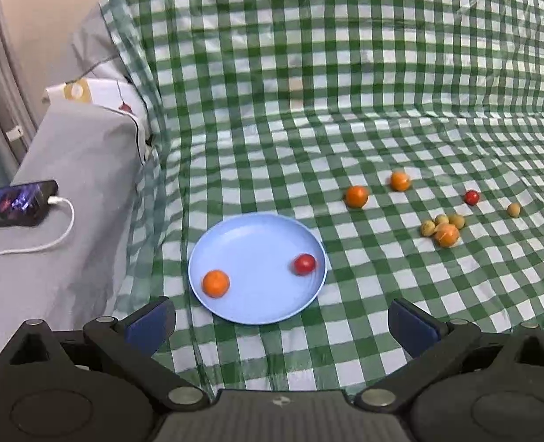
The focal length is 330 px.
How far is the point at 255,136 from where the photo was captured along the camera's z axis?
0.71 meters

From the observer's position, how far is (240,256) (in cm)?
48.9

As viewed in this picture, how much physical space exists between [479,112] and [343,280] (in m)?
0.71

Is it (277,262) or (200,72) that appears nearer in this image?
(277,262)

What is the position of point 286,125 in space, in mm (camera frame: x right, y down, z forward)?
(34, -220, 735)

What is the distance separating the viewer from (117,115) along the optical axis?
21.90 inches

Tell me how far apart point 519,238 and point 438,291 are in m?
0.23

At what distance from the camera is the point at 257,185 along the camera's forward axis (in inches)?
23.93

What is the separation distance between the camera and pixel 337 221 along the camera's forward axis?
1.771 ft

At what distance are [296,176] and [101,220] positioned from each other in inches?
14.07

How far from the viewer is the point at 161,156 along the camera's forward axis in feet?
2.20

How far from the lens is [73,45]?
565mm

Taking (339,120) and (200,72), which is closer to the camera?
(200,72)

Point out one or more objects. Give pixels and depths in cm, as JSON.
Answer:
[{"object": "phone", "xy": [16, 203], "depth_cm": 34.5}, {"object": "checked cloth", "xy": [337, 81], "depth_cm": 72.8}, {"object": "blue plate", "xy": [223, 306], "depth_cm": 42.8}, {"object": "lone yellowish fruit", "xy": [513, 209], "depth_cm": 50.8}]

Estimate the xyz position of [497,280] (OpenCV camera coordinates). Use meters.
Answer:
(0.353, 0.093, 0.422)

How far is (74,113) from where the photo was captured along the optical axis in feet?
1.65

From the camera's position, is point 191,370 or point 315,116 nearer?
point 191,370
